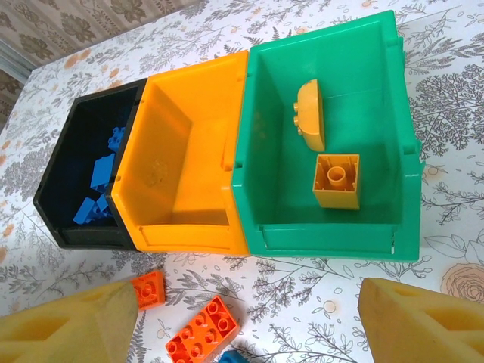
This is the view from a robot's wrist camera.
> If this photo were cropped to just its left half, would most of the red-orange lego @ column 148, row 285 survive the crop?
yes
> Panning which way, right or left, would carry the red-orange lego @ column 148, row 285 out of view before it ever reaches the centre?
right
